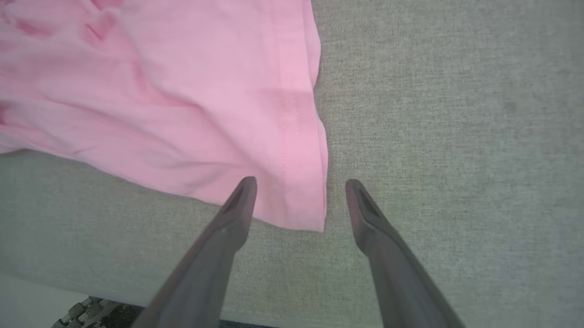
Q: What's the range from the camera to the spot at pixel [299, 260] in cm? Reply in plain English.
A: Maybe 12.2 cm.
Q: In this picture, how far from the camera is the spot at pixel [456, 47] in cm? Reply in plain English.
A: Approximately 11.6 cm.
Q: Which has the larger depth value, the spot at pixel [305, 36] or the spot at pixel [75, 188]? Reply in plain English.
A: That would be the spot at pixel [75, 188].
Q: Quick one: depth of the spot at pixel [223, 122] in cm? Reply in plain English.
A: It's roughly 11.6 cm from the lens.
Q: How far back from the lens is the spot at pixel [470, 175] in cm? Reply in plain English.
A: About 10.5 cm.
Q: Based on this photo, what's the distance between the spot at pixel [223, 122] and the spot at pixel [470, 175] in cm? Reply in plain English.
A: Looks like 12.2 cm.
